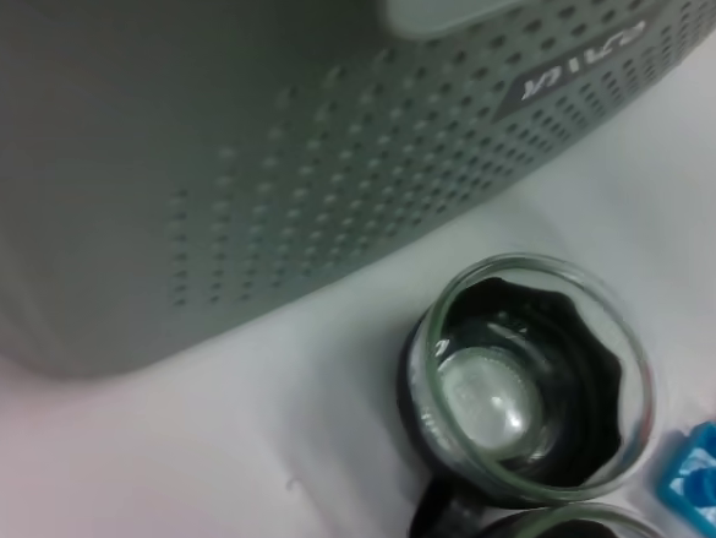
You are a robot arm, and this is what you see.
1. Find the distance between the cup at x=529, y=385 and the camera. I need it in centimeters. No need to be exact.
The cup at x=529, y=385 appears at a camera distance of 27 centimeters.
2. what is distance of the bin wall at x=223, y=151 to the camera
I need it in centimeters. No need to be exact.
The z-distance from the camera to the bin wall at x=223, y=151 is 13 centimeters.
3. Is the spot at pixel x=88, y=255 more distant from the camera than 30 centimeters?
Nope.
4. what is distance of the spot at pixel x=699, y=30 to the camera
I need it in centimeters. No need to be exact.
The camera sees the spot at pixel x=699, y=30 at a depth of 29 centimeters.
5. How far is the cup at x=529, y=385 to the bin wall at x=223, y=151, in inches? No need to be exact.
The direct distance between the cup at x=529, y=385 and the bin wall at x=223, y=151 works out to 7 inches.
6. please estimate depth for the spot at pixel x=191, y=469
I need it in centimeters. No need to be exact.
The camera sees the spot at pixel x=191, y=469 at a depth of 23 centimeters.
